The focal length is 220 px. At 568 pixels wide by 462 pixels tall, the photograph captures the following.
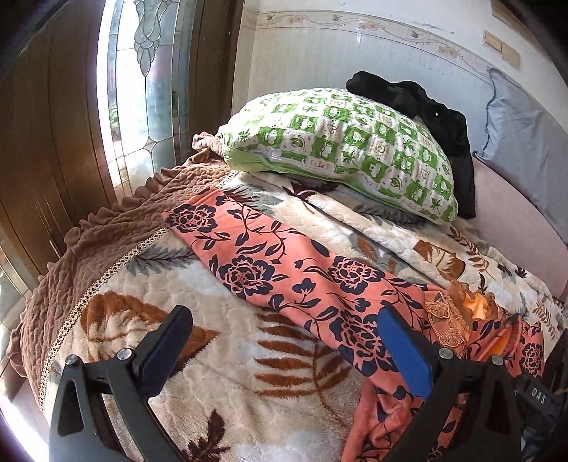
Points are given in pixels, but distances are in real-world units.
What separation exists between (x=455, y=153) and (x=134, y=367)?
0.670 m

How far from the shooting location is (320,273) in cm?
24.1

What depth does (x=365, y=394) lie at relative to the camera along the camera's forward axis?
16.1cm

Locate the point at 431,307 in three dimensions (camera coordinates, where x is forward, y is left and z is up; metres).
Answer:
(0.243, -0.206, -0.089)

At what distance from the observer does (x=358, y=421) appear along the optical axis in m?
0.138

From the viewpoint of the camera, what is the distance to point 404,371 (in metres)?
0.074

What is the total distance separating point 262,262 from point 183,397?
179mm

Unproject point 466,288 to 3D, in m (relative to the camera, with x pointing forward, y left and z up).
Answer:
(0.268, -0.314, -0.075)

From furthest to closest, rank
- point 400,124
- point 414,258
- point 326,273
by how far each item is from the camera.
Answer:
1. point 400,124
2. point 414,258
3. point 326,273

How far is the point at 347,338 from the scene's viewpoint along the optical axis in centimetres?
17.0

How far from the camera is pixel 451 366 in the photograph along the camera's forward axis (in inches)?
2.07

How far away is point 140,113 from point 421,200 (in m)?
0.819

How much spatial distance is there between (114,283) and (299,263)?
0.761 feet

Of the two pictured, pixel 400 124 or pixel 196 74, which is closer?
pixel 400 124

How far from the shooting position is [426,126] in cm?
38.8

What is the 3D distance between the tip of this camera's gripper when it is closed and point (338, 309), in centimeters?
8.5

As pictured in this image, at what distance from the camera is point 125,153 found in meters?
0.532

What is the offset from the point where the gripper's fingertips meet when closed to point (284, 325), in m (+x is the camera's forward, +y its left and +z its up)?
(0.081, -0.001, -0.048)

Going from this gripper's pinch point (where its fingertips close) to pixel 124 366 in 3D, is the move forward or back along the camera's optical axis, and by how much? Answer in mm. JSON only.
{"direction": "back", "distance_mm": 75}

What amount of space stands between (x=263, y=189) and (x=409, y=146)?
0.959 ft

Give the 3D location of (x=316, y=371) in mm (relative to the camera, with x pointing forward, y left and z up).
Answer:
(178, -31, -119)

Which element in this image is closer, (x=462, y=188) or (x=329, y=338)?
(x=329, y=338)

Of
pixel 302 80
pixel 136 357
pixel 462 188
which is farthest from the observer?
pixel 302 80

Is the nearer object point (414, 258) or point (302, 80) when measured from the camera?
point (414, 258)

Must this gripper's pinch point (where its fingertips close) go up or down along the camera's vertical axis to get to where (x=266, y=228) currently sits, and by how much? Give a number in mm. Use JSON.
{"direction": "up", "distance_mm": 58}

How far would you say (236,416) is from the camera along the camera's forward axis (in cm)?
13.6

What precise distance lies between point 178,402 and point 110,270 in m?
0.181
